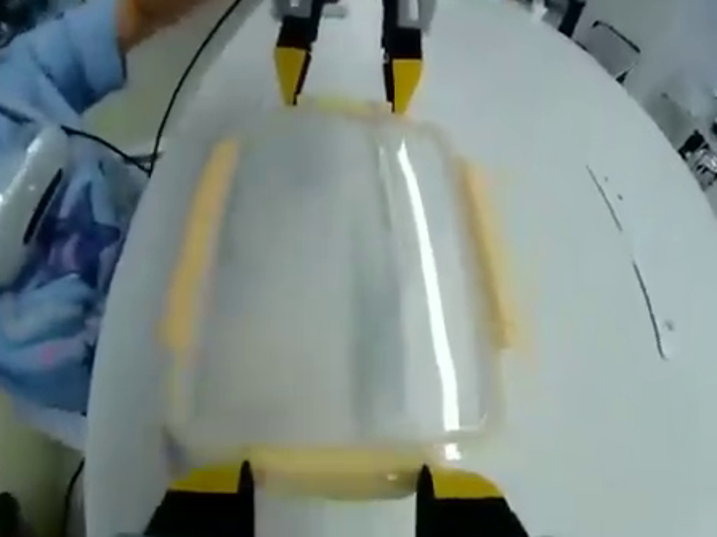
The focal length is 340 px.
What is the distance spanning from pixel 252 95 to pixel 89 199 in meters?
0.244

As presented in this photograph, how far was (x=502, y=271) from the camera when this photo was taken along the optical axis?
0.931ft

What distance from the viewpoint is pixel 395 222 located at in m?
0.258

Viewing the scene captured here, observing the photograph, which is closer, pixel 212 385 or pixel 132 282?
pixel 212 385

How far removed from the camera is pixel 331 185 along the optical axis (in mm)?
263

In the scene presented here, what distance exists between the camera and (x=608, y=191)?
392 millimetres

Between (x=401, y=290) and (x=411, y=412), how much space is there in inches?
3.27

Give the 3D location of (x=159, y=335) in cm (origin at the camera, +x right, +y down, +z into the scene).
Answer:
(-15.1, 4.7, 22.1)

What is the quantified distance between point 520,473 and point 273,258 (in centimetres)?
24.1

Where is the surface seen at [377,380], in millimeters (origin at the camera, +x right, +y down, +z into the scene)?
(13, 70, 203)

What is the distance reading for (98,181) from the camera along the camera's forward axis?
0.947 feet

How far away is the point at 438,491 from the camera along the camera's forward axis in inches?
3.21

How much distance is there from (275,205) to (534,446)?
27.2cm

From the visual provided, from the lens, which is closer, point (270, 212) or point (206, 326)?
point (206, 326)

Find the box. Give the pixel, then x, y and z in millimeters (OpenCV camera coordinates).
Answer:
(334,282), at (-16, 10, 229)

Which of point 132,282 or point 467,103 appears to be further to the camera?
point 467,103

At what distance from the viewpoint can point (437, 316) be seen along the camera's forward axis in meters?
0.230

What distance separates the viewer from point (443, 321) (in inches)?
9.06
